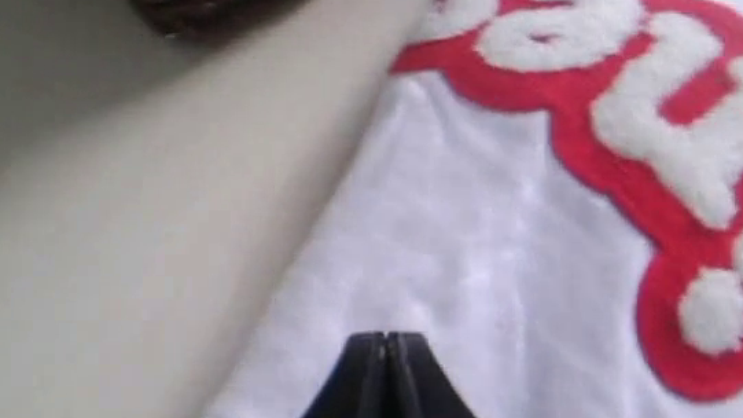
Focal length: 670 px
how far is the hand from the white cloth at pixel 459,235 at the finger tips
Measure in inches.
2.7 inches

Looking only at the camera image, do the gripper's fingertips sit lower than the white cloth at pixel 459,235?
yes

